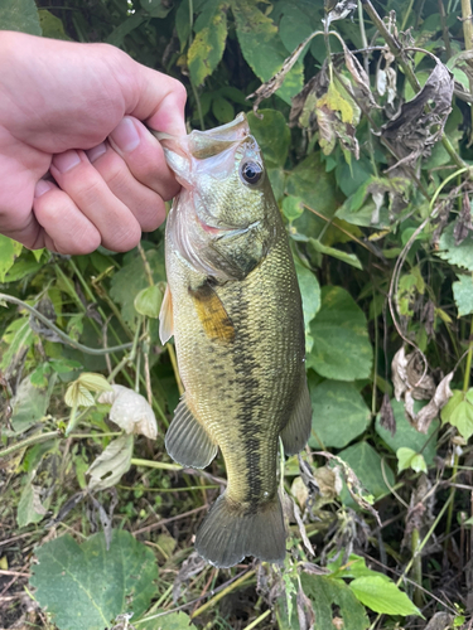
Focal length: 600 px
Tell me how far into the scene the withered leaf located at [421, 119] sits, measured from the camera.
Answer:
399 millimetres
